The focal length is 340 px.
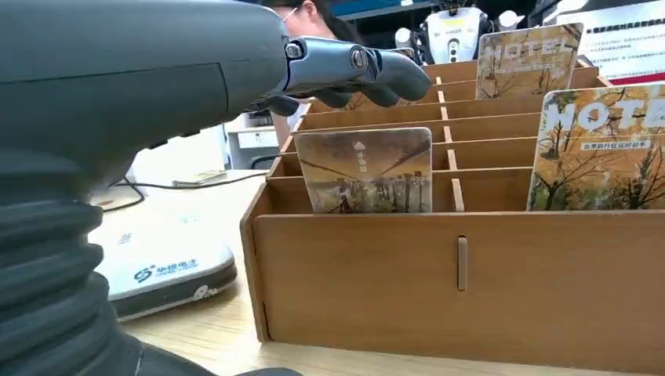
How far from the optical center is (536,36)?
7.96 inches

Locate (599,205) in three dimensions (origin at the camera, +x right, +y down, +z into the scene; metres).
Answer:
(0.118, 0.007, 0.149)

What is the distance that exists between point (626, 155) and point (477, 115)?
95 millimetres

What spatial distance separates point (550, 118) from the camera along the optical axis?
13.8 cm

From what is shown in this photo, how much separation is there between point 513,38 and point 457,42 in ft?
6.53

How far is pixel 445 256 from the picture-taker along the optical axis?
14.9 cm

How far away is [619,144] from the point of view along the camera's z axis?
0.451ft

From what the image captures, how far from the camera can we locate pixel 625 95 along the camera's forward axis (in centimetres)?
13.0

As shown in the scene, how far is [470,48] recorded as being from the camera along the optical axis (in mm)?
1921

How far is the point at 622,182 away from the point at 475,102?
101 mm

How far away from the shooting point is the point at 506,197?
16.5cm

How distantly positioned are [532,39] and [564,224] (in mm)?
128

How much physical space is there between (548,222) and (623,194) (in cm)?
4.1

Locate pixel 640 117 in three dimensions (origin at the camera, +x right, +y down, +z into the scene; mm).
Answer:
(121, -28, 132)

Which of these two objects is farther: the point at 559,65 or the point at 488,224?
the point at 559,65

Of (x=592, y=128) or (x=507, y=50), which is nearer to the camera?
(x=592, y=128)

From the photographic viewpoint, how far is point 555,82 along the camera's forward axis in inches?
8.53

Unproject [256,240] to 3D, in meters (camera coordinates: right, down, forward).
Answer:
(-0.037, 0.025, 0.168)

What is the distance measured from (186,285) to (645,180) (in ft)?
0.81

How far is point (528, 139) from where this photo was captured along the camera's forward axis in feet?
0.59
